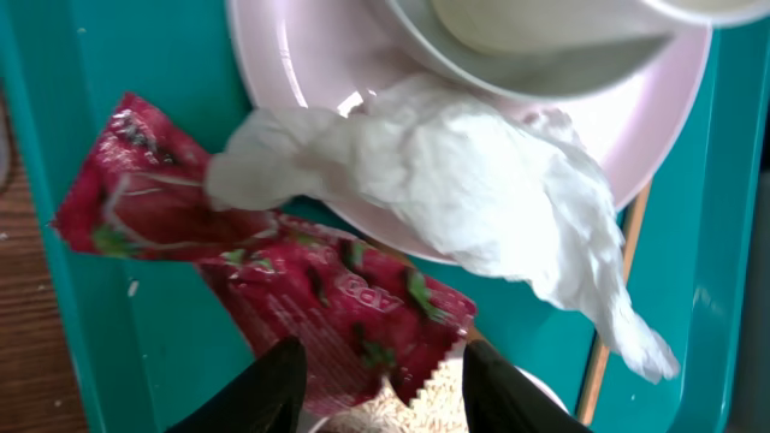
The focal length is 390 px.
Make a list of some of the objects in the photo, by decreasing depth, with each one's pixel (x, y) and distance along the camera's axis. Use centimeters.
wooden chopstick: [599, 354]; 19.9 cm
teal tray: [149, 343]; 15.3 cm
pink plate: [291, 53]; 13.7 cm
white bowl: [569, 73]; 13.6 cm
red candy wrapper: [361, 316]; 11.9 cm
crumpled white tissue: [495, 195]; 11.6 cm

